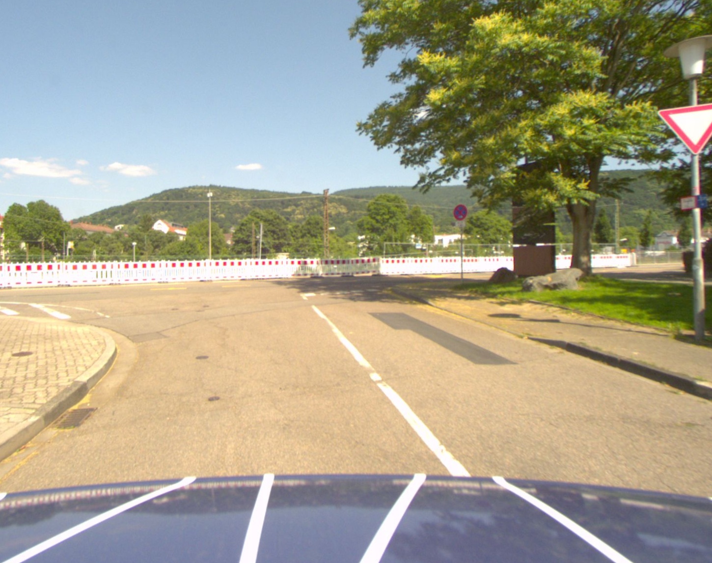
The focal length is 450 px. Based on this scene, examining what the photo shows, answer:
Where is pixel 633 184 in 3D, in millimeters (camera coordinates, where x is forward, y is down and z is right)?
(15849, -3092, 8381)

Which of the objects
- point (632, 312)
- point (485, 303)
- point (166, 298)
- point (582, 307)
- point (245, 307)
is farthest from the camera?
point (166, 298)

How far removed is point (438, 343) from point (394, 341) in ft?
2.57

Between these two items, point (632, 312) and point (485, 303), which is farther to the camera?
point (485, 303)

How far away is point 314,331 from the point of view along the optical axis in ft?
30.4

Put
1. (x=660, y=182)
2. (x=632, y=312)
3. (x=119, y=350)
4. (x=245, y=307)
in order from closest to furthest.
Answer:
(x=119, y=350), (x=632, y=312), (x=245, y=307), (x=660, y=182)

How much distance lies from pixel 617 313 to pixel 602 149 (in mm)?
4401

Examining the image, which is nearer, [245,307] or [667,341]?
[667,341]

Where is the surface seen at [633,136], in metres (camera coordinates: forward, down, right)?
(12.02, -3.52, 6.41)

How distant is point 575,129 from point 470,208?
575 cm

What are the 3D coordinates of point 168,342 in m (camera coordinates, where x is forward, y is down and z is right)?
(7.97, 1.16, -3.56)

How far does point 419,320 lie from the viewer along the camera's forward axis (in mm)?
11424

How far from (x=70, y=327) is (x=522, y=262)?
15526 millimetres

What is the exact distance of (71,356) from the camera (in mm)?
6371

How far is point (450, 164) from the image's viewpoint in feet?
39.5

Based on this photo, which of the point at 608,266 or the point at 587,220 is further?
the point at 608,266

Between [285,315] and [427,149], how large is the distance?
8823 mm

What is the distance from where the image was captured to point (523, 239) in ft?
53.5

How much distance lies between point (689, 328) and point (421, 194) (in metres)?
6.67

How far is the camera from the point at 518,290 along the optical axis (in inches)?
595

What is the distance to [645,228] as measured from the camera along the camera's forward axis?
57.9 meters

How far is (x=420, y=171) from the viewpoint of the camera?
17470 millimetres

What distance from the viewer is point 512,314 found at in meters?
12.1
